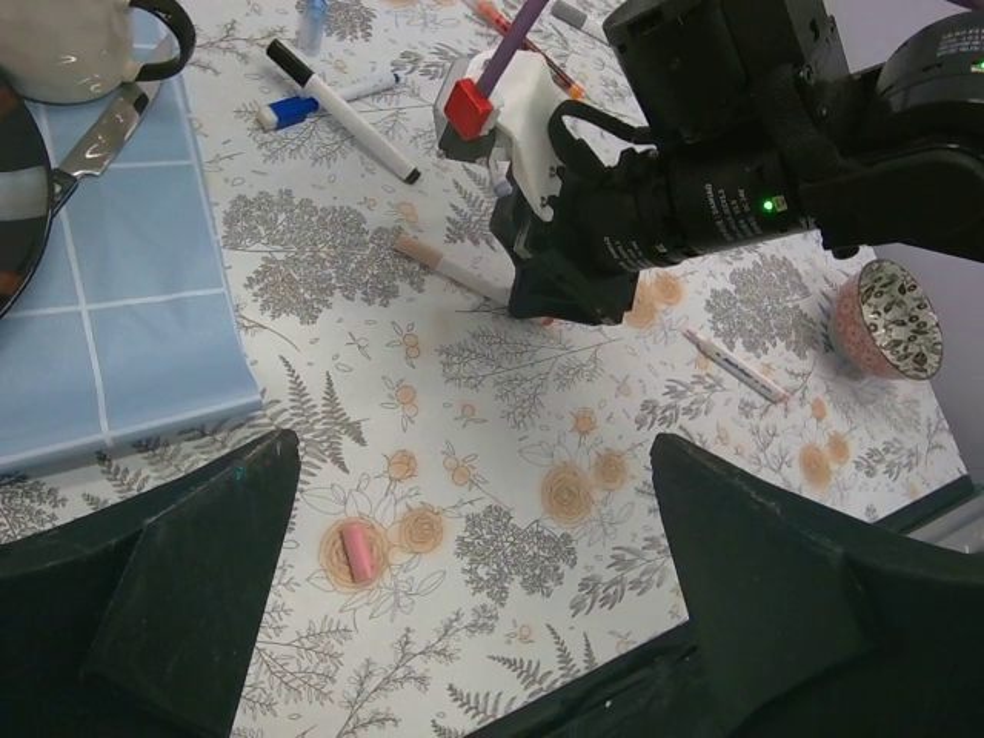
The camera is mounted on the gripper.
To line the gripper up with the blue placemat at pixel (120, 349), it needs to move 7.3 inches left.
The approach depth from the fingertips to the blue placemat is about 5.0 inches.
